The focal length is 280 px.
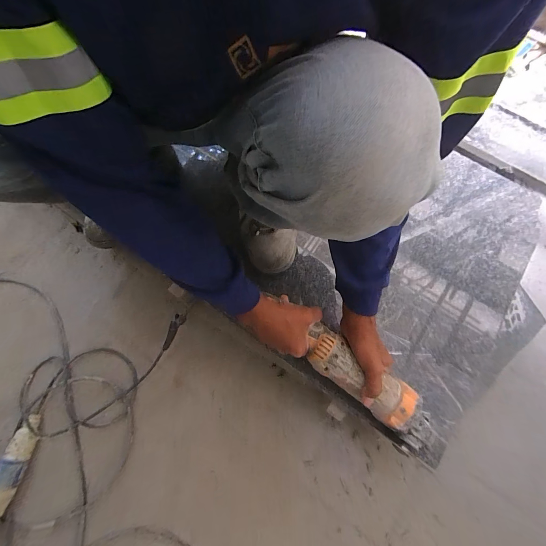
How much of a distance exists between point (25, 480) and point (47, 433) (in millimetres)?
91

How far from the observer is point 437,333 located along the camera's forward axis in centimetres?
56.1

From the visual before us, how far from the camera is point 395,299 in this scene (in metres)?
0.573

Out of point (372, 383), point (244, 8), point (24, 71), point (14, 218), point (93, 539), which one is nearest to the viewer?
point (24, 71)

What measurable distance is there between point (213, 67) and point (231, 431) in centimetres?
65.4

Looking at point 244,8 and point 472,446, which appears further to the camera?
point 472,446

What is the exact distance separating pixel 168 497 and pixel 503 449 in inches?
28.23

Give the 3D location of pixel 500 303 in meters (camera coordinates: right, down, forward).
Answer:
(0.456, 0.060, 0.584)

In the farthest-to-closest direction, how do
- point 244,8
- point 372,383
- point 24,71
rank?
point 372,383
point 244,8
point 24,71

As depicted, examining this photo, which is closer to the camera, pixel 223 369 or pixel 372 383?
pixel 372 383

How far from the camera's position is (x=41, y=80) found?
0.186 meters

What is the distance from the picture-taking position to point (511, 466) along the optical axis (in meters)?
0.631

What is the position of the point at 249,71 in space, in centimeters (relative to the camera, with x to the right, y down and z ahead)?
(-1.9, -15.8, 21.0)

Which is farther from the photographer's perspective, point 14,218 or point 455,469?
point 14,218

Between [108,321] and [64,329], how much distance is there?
0.333 ft

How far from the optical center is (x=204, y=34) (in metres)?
0.247

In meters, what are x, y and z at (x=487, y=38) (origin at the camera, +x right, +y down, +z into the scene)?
(0.147, -0.161, 0.191)

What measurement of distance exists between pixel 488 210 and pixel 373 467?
61.9 centimetres

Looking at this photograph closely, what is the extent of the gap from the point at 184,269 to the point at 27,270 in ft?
1.967

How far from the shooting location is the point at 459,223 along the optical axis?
62.6 cm

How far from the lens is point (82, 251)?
2.309 feet

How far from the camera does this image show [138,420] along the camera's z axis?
1.931ft

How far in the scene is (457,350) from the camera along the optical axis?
0.555m
